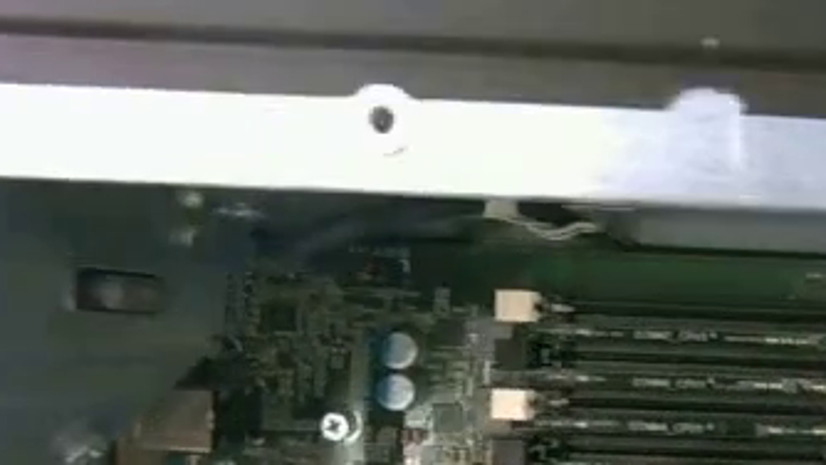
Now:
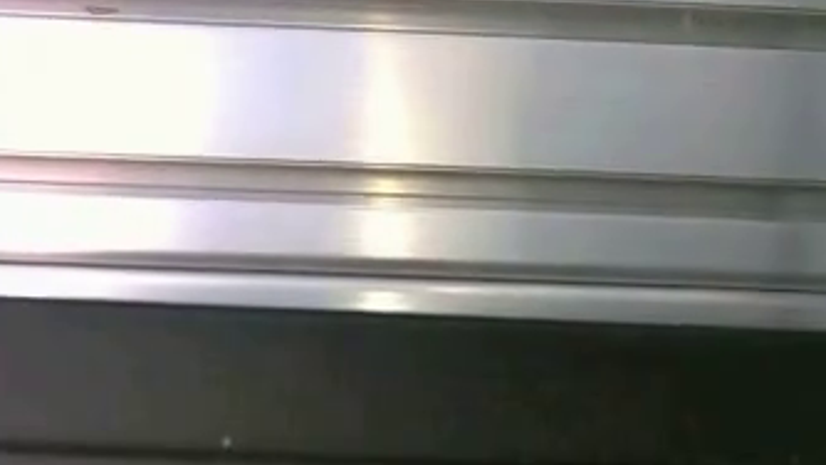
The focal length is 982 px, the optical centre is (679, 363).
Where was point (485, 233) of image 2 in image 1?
hidden
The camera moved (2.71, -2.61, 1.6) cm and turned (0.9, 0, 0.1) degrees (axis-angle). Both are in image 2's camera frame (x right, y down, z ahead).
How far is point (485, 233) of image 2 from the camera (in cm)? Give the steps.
In image 1: hidden, so can't triangulate
Depth ≈ 22.8 cm
